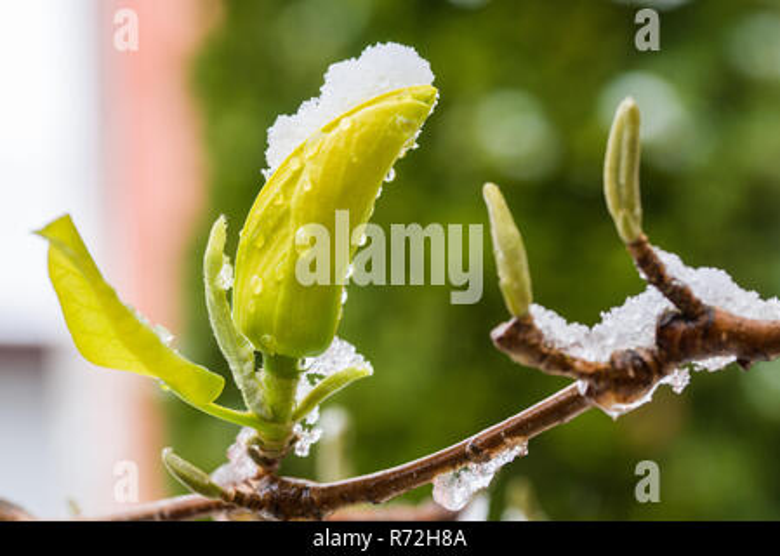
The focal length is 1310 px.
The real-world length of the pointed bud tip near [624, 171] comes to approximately 24 millimetres.
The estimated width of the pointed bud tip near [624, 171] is 6 millimetres.
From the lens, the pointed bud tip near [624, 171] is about 220 millimetres away.
